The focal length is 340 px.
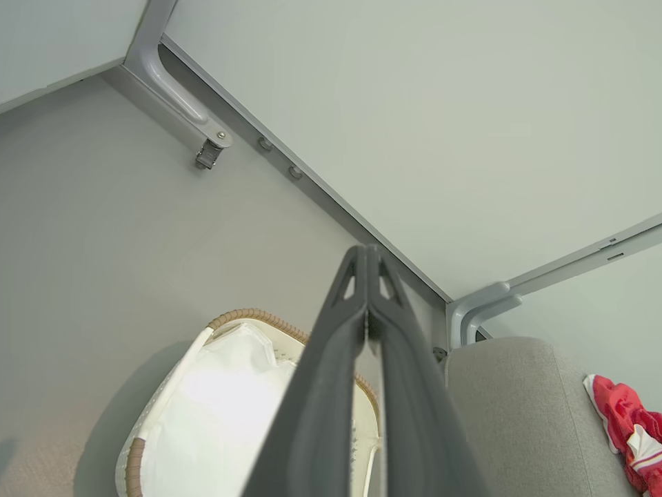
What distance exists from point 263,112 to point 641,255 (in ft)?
2.982

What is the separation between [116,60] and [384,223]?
0.598 metres

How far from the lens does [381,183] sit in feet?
2.427

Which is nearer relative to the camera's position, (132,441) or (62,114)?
(132,441)

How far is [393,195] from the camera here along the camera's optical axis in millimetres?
754

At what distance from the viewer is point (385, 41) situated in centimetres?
55.3

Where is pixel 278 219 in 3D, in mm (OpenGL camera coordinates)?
(-112, 64, -734)

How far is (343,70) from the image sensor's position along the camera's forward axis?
60.1 centimetres

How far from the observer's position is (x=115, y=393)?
42.3 centimetres

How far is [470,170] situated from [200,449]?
0.649 m

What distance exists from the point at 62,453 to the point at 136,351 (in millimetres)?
128

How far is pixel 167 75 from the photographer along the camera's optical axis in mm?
568

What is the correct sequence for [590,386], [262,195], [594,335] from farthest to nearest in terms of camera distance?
[594,335] → [262,195] → [590,386]

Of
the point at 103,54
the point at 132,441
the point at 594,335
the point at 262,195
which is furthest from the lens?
the point at 594,335

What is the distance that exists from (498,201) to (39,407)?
80.5 centimetres

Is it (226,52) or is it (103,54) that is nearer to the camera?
(103,54)

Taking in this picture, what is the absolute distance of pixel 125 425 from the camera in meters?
0.415

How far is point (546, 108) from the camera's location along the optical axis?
559 mm

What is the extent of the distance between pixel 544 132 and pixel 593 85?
103 millimetres

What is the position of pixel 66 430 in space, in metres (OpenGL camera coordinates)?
(-0.290, -0.199, -0.379)

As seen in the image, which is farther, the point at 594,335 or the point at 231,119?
the point at 594,335

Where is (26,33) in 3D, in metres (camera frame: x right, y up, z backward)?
(-0.318, 0.224, -0.344)

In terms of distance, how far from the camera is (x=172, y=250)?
55.0 centimetres
